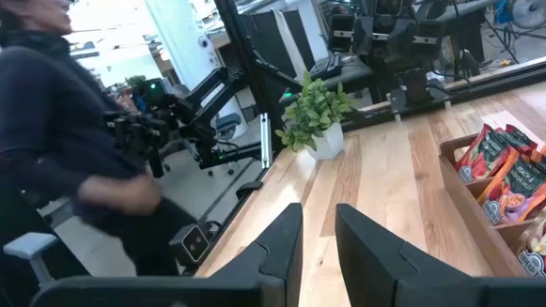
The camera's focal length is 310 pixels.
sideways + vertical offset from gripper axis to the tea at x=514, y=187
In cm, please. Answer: Go 19.8 cm right and 6.6 cm down.
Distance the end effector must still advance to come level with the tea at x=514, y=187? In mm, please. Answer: Estimated 161 mm.
